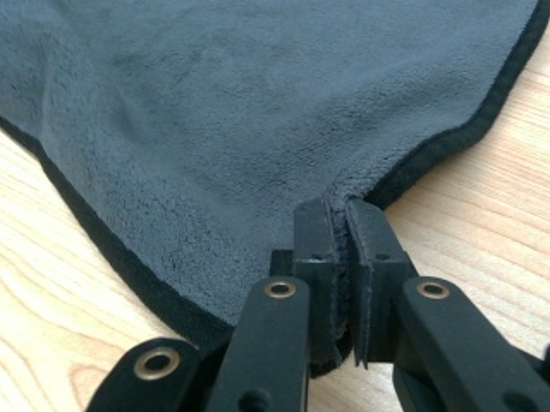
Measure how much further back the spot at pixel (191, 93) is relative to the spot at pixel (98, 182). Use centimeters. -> ~3.2 cm
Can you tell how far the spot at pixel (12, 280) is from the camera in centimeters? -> ~15.5 cm
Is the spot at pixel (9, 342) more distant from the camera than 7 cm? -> yep
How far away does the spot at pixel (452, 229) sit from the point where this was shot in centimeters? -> ~13.8 cm
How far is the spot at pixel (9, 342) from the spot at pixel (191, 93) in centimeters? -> ~13.1 cm
